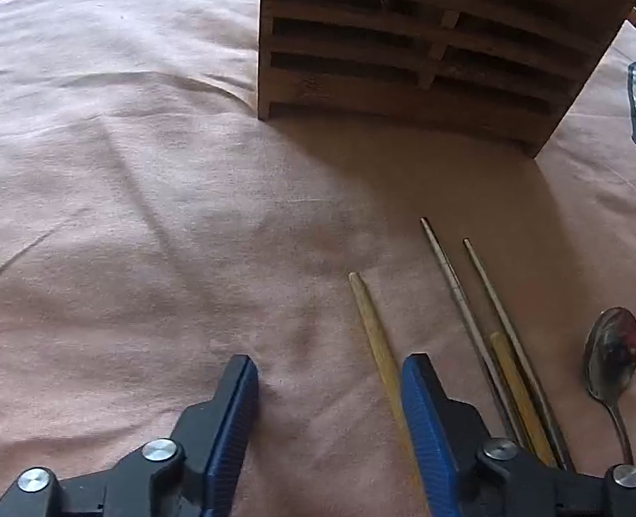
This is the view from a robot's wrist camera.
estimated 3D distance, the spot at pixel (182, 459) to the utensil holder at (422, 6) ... 17.1 centimetres
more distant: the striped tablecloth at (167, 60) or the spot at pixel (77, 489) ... striped tablecloth not found
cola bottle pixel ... no cola bottle in this image
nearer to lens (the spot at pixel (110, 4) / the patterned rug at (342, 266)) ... can't see any patterned rug
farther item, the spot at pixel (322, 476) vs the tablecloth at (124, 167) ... the tablecloth at (124, 167)
